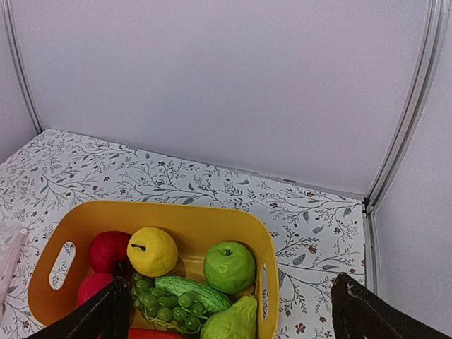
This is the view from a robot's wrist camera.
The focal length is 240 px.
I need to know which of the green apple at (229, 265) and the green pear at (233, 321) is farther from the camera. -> The green apple.
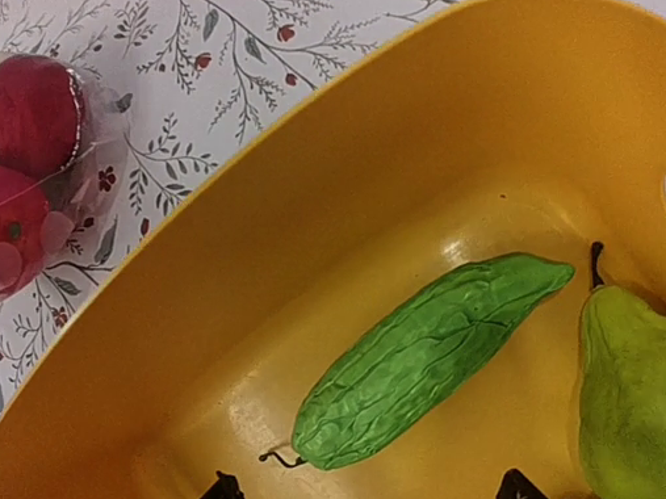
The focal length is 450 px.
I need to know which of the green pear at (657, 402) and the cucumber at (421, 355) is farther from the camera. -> The cucumber.
